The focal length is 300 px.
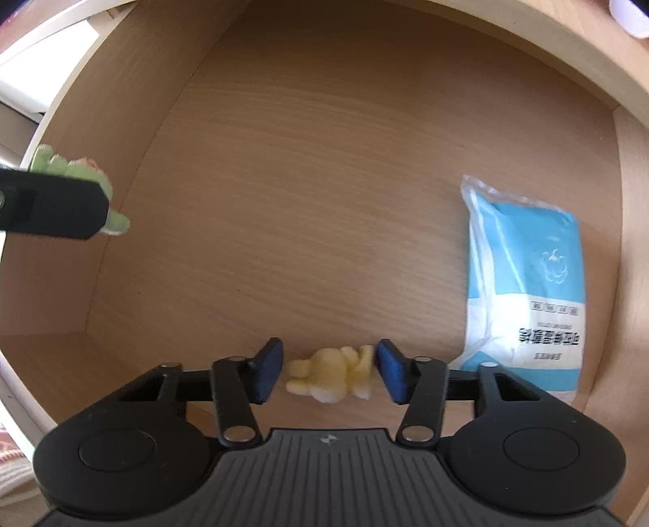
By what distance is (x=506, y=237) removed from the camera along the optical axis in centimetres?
13.8

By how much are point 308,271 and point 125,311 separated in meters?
0.128

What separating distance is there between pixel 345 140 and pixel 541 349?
16.5 centimetres

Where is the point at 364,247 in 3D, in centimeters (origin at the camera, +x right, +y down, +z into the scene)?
(2.0, -1.3, 16.8)

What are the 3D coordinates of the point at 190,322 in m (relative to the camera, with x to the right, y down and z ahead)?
(-0.083, 0.031, 0.165)

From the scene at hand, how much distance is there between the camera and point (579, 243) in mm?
134

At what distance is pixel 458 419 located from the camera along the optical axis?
13.3 cm

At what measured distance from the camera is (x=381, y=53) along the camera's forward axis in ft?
0.582

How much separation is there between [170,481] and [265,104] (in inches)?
8.21

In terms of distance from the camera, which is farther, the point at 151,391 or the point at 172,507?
the point at 151,391

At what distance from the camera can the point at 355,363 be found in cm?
12.6

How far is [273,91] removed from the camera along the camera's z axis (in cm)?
18.2

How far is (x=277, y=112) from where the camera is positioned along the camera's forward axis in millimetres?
180

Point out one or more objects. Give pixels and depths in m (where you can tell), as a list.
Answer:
- green soft toy (81,170)
- drawer (324,161): 0.175 m
- yellow soft toy (333,372): 0.122 m

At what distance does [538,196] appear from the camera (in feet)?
0.521

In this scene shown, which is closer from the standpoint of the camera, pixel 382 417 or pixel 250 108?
pixel 382 417

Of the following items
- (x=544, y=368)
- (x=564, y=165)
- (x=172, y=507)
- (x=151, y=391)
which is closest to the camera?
(x=172, y=507)

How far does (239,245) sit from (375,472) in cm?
15.0
